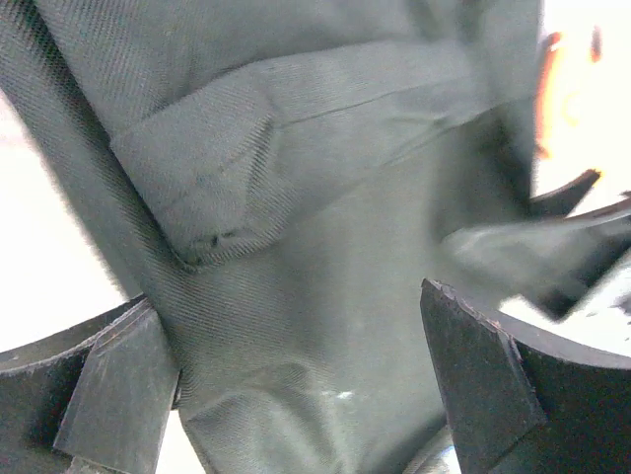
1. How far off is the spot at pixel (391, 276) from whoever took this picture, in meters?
Estimated at 0.24 m.
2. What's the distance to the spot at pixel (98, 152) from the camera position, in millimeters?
The depth is 125 mm.
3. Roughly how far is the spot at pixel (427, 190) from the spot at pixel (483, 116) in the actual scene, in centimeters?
That's roughly 8 cm.
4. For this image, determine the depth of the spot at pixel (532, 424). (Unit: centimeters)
Around 8 cm.
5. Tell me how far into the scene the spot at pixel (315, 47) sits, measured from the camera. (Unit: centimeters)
I'd estimate 18 cm.
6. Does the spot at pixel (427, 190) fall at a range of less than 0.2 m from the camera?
no
